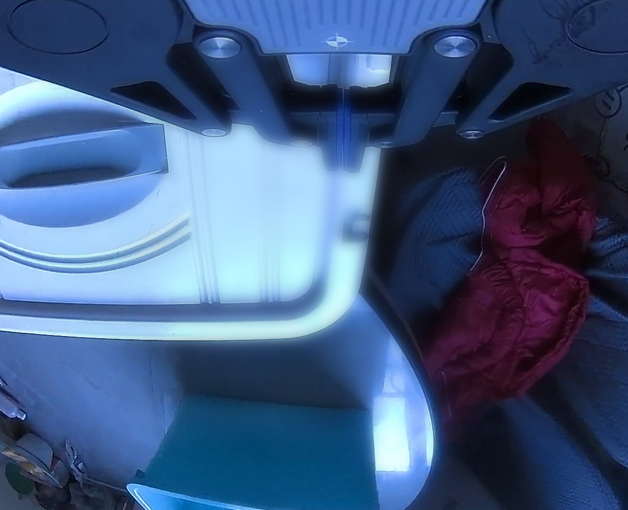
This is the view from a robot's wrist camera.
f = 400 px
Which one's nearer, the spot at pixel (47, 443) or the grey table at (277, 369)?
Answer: the grey table at (277, 369)
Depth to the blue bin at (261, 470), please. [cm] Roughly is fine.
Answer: 42 cm
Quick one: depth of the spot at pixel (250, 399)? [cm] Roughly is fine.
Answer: 55 cm
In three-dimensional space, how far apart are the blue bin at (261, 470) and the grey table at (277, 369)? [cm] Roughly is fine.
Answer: 14 cm
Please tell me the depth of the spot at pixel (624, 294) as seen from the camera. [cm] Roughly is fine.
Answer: 54 cm
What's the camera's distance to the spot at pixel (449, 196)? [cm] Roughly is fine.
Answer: 66 cm
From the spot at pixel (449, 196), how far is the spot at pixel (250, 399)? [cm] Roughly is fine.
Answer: 47 cm
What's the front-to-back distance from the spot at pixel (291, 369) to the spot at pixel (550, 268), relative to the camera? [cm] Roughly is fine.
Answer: 13 cm
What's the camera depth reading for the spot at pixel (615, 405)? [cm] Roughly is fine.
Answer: 56 cm
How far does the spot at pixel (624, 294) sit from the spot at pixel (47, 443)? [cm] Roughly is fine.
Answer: 140 cm
